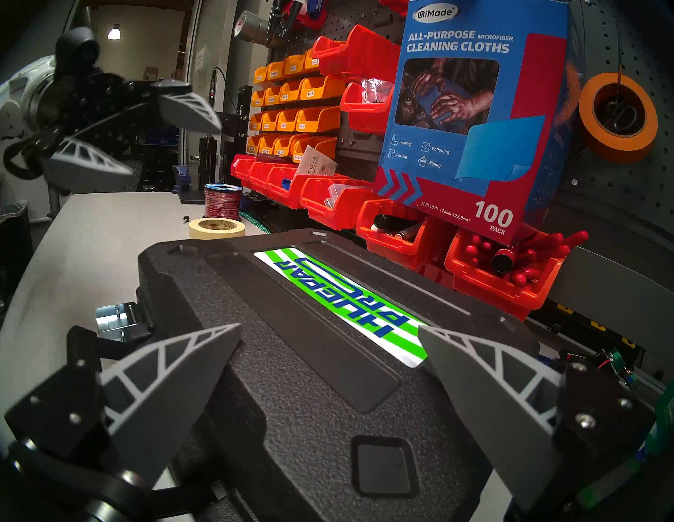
Between the point at (x=360, y=141) and the point at (x=141, y=178), which is nearer the lens? Use a full sentence.
Of the point at (x=141, y=178) and the point at (x=360, y=141), nearest the camera position is the point at (x=360, y=141).
Which is further into the scene, the point at (x=120, y=86) or the point at (x=222, y=347)? Use a full sentence.
Between the point at (x=222, y=347) and the point at (x=120, y=86), the one that lies farther from the camera is the point at (x=120, y=86).
Depth reading at the point at (x=340, y=395) in meters? Use a full sentence.
The estimated depth of the point at (x=340, y=395) from the camera is 0.097 metres.
Checking: how far is the point at (x=281, y=93) from my camera right now in meters? Use a full sentence.
The point at (x=281, y=93) lies at roughly 0.675 metres from the camera.
Range to the point at (x=203, y=75) in meters? Use a full sentence.
Seen from the camera, the point at (x=203, y=75) lies at a depth of 1.458 metres.
How much distance lies between the point at (x=340, y=395) and the point at (x=141, y=178), point to point in meters? Reply in plain English.
Straight-line distance, the point at (x=340, y=395) to the point at (x=141, y=178): 1.968 metres.
